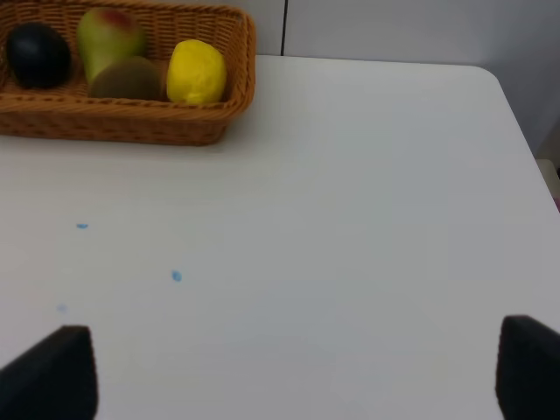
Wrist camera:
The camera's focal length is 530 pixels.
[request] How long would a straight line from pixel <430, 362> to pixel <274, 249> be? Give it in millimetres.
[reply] about 157 millimetres
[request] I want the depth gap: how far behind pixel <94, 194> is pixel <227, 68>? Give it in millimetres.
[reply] about 97 millimetres
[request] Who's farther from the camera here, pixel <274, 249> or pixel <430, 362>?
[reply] pixel <274, 249>
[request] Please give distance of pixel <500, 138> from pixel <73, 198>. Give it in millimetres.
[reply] about 456 millimetres
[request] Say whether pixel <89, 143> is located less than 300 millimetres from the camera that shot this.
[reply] nope
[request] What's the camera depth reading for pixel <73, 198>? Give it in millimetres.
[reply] about 491 millimetres
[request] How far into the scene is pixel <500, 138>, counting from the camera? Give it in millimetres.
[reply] about 596 millimetres
